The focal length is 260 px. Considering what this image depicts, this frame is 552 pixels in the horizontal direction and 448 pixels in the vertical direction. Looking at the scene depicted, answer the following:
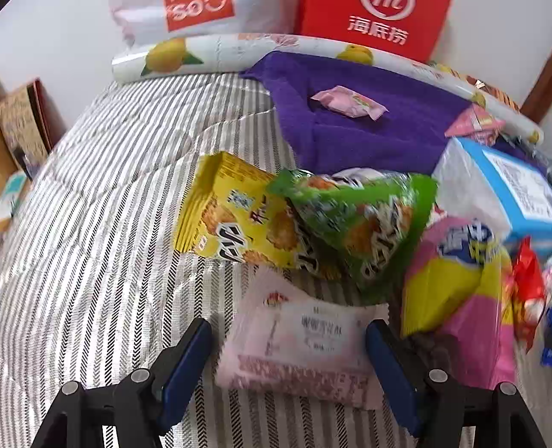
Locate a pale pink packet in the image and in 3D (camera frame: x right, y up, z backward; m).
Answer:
[302,338], at (0.012, -0.052, -0.111)

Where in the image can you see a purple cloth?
[361,125]

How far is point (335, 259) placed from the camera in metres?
0.129

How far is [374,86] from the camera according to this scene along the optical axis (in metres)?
0.315

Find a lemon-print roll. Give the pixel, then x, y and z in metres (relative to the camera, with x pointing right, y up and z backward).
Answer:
(216, 51), at (-0.077, 0.222, -0.279)

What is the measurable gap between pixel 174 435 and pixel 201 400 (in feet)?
0.076

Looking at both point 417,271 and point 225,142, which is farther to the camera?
point 225,142

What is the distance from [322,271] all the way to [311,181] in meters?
0.050

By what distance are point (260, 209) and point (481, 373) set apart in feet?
0.388

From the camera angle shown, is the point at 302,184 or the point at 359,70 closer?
the point at 302,184

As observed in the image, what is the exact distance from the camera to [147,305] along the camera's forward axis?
0.398 feet

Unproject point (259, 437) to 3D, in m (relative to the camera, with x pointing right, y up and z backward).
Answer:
(-0.009, -0.092, -0.087)

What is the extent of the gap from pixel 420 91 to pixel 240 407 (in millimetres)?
433

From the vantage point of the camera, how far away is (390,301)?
5.12 inches

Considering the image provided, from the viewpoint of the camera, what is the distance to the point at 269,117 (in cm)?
24.4

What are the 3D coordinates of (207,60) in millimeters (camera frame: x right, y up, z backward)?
(-89, 213, -286)

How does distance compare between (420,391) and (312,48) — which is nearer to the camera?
(420,391)

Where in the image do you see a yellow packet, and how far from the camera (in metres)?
(233,214), 0.112 metres

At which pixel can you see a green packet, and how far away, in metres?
[361, 218], 0.103 metres

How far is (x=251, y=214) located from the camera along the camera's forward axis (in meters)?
0.111

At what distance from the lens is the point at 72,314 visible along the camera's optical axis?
110 millimetres

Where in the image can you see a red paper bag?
[374, 4]

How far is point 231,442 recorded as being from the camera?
0.277 feet
